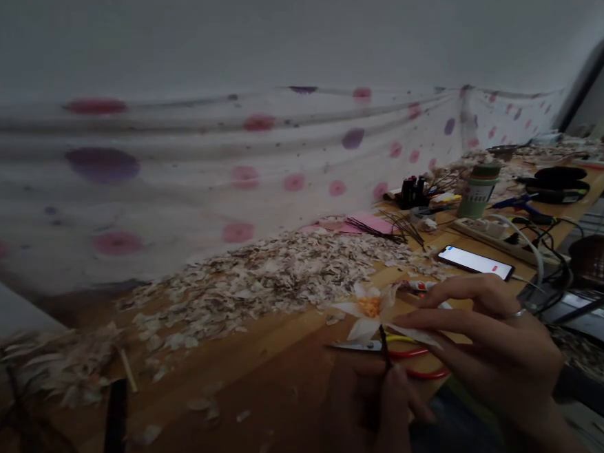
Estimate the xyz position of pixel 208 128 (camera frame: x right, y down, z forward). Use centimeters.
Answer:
(-19.0, -27.2, 49.8)

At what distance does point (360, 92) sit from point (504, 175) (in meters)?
0.942

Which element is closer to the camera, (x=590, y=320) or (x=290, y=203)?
(x=290, y=203)

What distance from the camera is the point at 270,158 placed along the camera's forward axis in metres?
0.597

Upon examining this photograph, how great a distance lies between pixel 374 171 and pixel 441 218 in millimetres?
339

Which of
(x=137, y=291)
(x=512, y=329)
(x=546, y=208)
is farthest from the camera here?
(x=546, y=208)

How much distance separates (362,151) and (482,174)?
387 millimetres

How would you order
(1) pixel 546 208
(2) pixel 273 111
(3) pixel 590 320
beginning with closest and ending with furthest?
(2) pixel 273 111, (1) pixel 546 208, (3) pixel 590 320

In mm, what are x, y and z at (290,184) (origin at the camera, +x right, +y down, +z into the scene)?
(-28, -165, 669)

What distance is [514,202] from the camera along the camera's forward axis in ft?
2.093

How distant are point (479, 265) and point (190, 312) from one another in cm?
65.7

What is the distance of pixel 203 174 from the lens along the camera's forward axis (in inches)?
21.37

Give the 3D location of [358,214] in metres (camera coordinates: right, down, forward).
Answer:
(0.216, -0.062, 0.802)

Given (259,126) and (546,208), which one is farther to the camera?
(546,208)

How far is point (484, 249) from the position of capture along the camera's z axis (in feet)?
1.630

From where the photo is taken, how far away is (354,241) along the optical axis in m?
0.603

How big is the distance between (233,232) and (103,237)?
26.4 cm

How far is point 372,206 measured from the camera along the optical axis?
863mm

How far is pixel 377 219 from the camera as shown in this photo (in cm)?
74.8

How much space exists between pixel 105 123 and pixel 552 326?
1476 millimetres

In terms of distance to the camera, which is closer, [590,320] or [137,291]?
[137,291]

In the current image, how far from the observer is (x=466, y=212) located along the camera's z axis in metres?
0.654

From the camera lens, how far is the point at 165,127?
0.470 m
